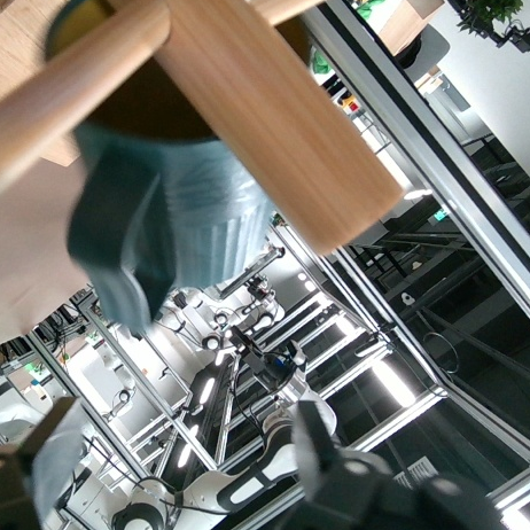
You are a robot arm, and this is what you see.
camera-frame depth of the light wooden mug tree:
9.4 cm
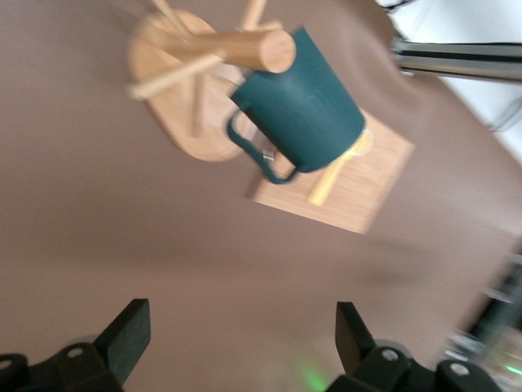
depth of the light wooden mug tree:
45.7 cm
